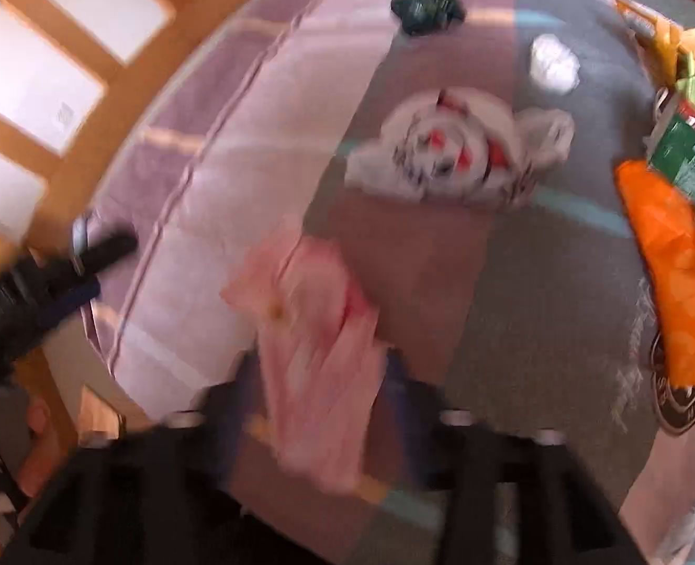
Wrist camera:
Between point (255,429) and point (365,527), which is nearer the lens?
point (365,527)
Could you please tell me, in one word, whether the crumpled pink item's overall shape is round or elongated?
Elongated
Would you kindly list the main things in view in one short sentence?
A crumpled pink item, a white printed bag, a small white crumpled item, a dark green crumpled item and some orange and green packaging lie on a striped fabric, with black gripper parts in front.
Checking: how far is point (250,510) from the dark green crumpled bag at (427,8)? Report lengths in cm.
42.1 centimeters
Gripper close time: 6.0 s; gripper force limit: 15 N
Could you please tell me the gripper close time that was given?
The gripper close time is 6.0 s.
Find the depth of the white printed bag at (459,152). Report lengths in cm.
15.9 centimeters
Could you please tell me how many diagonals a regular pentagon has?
A regular pentagon has five diagonals.
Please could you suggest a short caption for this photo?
Crumpled bags and wrappers on striped bedding
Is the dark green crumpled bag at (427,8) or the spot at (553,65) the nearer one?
the spot at (553,65)
